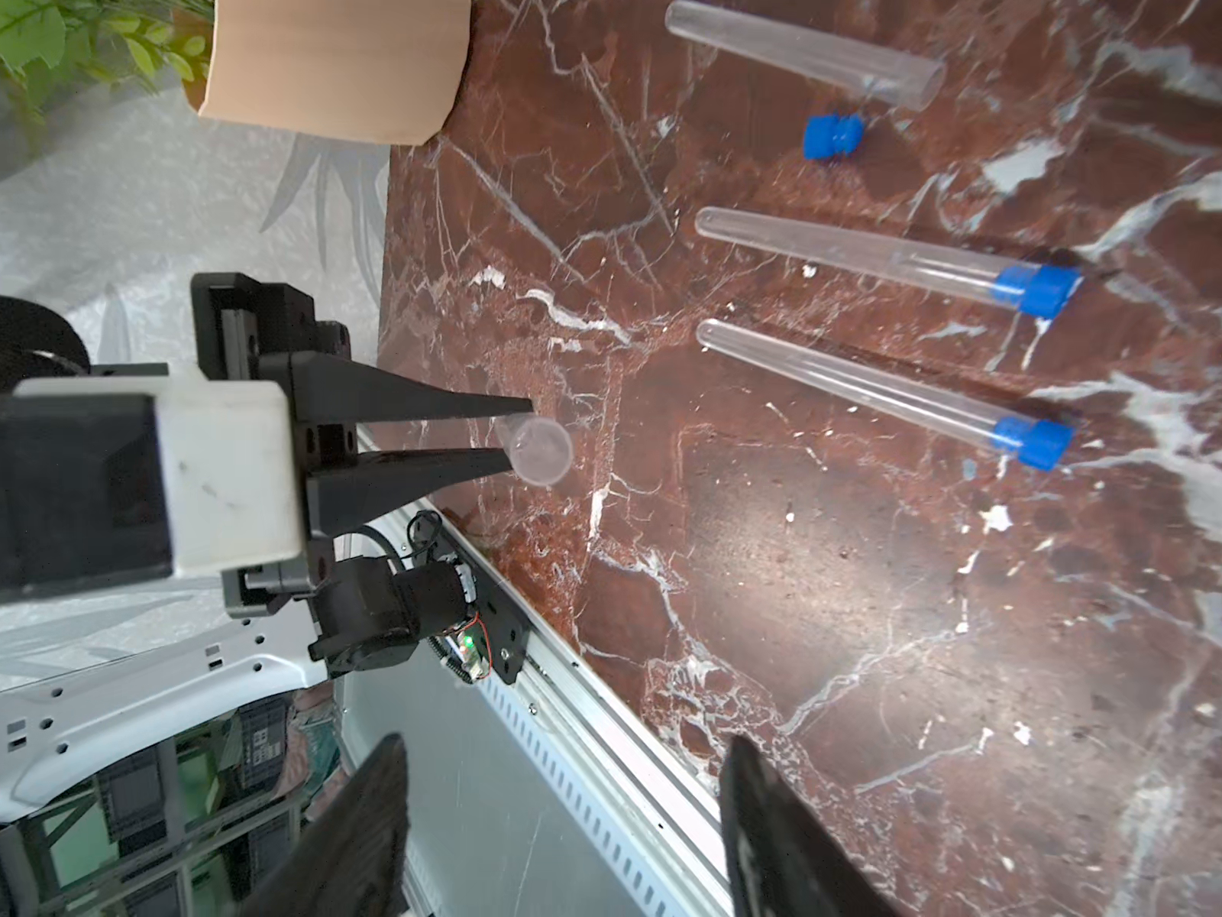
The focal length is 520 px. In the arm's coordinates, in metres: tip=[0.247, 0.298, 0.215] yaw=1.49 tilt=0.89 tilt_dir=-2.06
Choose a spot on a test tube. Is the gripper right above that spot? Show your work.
Test tube: pixel (991, 428)
Going straight down, the gripper lands at: (912, 538)
Error right in the picture ~ 0.024 m
Error up in the picture ~ 0.048 m
Picture right, in the arm's axes = (cos(yaw), sin(yaw)) = (cos(1.49), sin(1.49)) = (0.081, 0.997)
Picture up, in the arm's axes = (-sin(yaw), cos(yaw)) = (-0.997, 0.081)
Move = error right * picture right + error up * picture up = 0.024 * (0.081, 0.997) + 0.048 * (-0.997, 0.081) = (-0.046, 0.028) m
Goal = tip + move = (0.247, 0.298) + (-0.046, 0.028) = (0.201, 0.326) m
Length of the move = sqrt((-0.046)**2 + 0.028**2) = 0.054 m
Lined up (within 0.02 m)? 0.054 >= 0.02, so no
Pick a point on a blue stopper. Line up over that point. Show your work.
Blue stopper: pixel (833, 135)
Going straight down, the gripper lands at: (912, 538)
Error right in the picture ~ -0.041 m
Error up in the picture ~ 0.163 m
Picture right, in the arm's axes = (cos(yaw), sin(yaw)) = (cos(1.49), sin(1.49)) = (0.081, 0.997)
Picture up, in the arm's axes = (-sin(yaw), cos(yaw)) = (-0.997, 0.081)
Move = error right * picture right + error up * picture up = -0.041 * (0.081, 0.997) + 0.163 * (-0.997, 0.081) = (-0.166, -0.028) m
Goal = tip + move = (0.247, 0.298) + (-0.166, -0.028) = (0.081, 0.270) m
Length of the move = sqrt((-0.166)**2 + (-0.028)**2) = 0.168 m
Lined up already (within 0.02 m)? 0.168 >= 0.02, so no
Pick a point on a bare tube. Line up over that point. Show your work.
Bare tube: pixel (884, 74)
Going straight down, the gripper lands at: (912, 538)
Error right in the picture ~ -0.026 m
Error up in the picture ~ 0.184 m
Picture right, in the arm's axes = (cos(yaw), sin(yaw)) = (cos(1.49), sin(1.49)) = (0.081, 0.997)
Picture up, in the arm's axes = (-sin(yaw), cos(yaw)) = (-0.997, 0.081)
Move = error right * picture right + error up * picture up = -0.026 * (0.081, 0.997) + 0.184 * (-0.997, 0.081) = (-0.186, -0.011) m
Goal = tip + move = (0.247, 0.298) + (-0.186, -0.011) = (0.061, 0.287) m
Length of the move = sqrt((-0.186)**2 + (-0.011)**2) = 0.186 m
Lined up already (within 0.02 m)? 0.186 >= 0.02, so no
